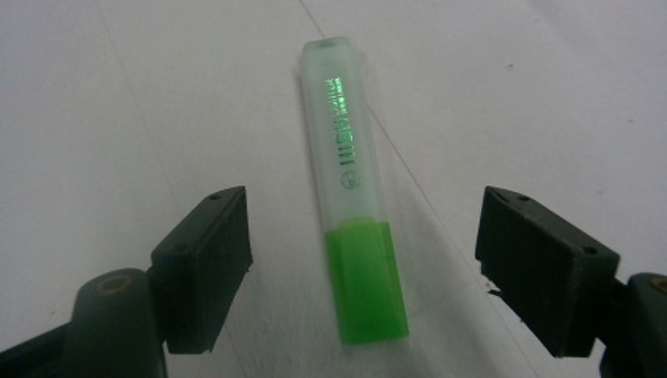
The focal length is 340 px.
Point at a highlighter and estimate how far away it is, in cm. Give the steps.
Pixel: (353, 211)
Endpoints: (325, 40), (375, 340)
Span in pixels = √((375 − 325)² + (340 − 40)²) = 304 px
Actual span ≈ 11.5 cm
Depth = focal length × actual span ÷ span in pixels = 340 × 11.5 ÷ 304 = 12.9 cm
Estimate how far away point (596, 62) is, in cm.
14.5
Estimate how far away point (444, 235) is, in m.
0.132
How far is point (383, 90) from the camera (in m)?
0.148
